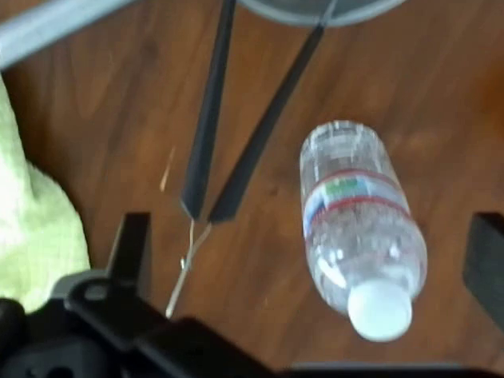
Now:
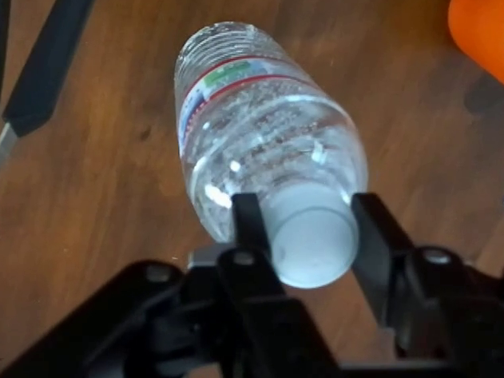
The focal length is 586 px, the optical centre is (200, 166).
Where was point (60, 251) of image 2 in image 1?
[201, 267]
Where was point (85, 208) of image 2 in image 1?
[223, 239]
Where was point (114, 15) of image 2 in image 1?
[261, 109]
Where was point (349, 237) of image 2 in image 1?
[407, 320]
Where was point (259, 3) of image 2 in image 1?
[371, 108]
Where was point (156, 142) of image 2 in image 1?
[280, 197]
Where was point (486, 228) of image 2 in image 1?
out of view
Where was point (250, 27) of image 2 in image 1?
[361, 130]
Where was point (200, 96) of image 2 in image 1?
[322, 200]
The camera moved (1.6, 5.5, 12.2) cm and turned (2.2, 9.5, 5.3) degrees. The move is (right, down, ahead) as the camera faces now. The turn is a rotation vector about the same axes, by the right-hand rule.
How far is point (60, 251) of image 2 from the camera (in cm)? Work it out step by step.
In image 1: (201, 267)
Lens distortion: small
Without the rotation = (201, 267) rotated by (-2.2, -9.5, -5.3) degrees = (113, 296)
Disparity in x = 113 - 60 = 53 px
Pixels from centre = 113 - 200 = -87 px
Depth = (focal length * move right - pixels from centre * move ahead) / disparity = (586 * 1.6 - (-87) * 12.2) / 53 = (937.6 - (-1061.4)) / 53 = 1999 / 53 = 37.7 cm
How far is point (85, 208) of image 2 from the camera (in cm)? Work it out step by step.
In image 1: (223, 239)
Lens distortion: small
Without the rotation = (223, 239) rotated by (-2.2, -9.5, -5.3) degrees = (133, 265)
Disparity in y = 265 - 208 = 57 px
Pixels from centre = 265 - 166 = 99 px
Depth = (focal length * move down - pixels from centre * move ahead) / disparity = (586 * 5.5 - 99 * 12.2) / 57 = (3223 - 1207.8) / 57 = 2015.2 / 57 = 35.4 cm
